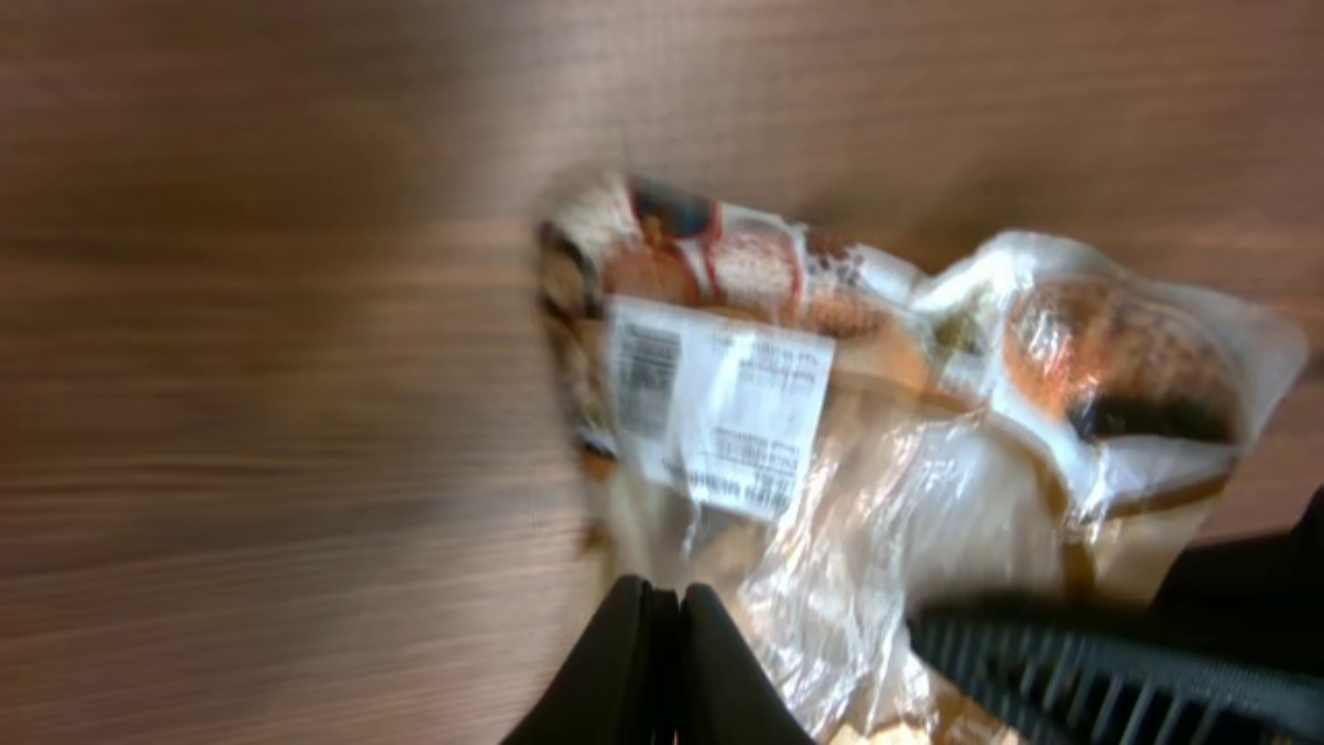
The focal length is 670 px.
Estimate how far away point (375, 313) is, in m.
0.164
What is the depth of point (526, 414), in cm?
18.4
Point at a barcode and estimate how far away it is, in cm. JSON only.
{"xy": [650, 344], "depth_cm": 17.3}
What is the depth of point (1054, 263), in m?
0.203
